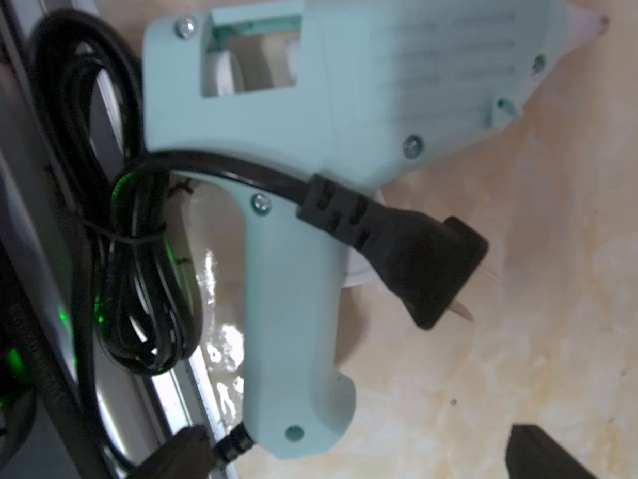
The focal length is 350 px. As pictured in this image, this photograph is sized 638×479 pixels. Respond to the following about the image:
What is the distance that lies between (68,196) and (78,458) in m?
0.092

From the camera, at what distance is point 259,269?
0.089 metres

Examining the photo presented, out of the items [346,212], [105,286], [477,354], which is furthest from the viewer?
[477,354]

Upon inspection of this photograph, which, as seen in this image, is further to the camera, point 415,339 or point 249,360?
point 415,339

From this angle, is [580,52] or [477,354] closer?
[580,52]

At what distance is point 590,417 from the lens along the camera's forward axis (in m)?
0.139

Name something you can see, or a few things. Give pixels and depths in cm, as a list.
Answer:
- mint gun (339, 74): 7.8 cm

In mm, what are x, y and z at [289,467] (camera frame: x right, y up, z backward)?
(-11, -88, -144)

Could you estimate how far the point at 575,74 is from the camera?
0.325ft

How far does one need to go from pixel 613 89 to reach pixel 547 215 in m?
0.040

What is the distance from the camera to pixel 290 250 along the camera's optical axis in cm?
8.6

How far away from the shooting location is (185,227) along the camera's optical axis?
0.377 ft

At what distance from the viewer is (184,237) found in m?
0.116

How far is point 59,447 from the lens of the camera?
0.416 feet

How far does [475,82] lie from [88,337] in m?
0.128

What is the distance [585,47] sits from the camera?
0.317ft

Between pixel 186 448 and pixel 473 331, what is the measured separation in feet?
0.327

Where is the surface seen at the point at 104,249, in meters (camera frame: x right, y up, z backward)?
(-0.060, -0.003, -0.105)
